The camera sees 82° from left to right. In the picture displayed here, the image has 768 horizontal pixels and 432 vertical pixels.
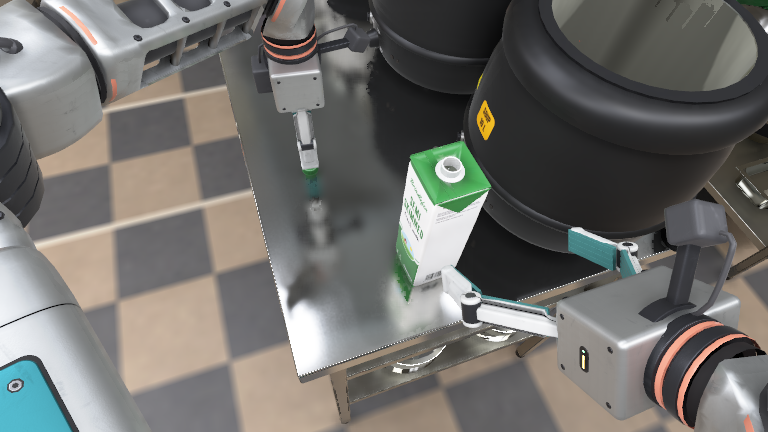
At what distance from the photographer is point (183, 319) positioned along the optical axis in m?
1.46

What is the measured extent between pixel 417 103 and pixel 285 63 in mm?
367

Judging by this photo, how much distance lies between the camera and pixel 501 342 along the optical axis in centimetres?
125.2

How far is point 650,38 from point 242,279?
134.1 cm

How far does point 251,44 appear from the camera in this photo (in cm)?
90.0

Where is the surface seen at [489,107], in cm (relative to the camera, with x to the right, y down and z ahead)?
(13.7, -14.1, 57.8)

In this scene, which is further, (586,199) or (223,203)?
(223,203)

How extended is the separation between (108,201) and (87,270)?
0.28m

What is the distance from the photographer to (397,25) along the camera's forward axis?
0.75 m

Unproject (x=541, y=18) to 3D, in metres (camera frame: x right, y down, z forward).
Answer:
(0.175, -0.219, 0.494)

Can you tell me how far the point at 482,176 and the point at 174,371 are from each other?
1278 mm

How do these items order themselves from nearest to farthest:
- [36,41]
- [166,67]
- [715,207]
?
1. [715,207]
2. [36,41]
3. [166,67]

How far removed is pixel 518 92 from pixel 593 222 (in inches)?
7.47

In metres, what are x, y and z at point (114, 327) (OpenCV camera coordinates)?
(-0.866, 0.358, 1.431)

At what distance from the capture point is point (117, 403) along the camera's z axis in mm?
194

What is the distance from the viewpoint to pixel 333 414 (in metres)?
1.33

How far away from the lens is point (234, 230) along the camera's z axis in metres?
1.64

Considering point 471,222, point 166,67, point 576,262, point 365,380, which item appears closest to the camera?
point 166,67

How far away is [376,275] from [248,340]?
0.94m

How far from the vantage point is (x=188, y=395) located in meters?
1.34

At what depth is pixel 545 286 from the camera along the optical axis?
2.148ft

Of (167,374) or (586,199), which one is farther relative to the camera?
(167,374)

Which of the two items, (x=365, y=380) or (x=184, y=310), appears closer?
(x=365, y=380)
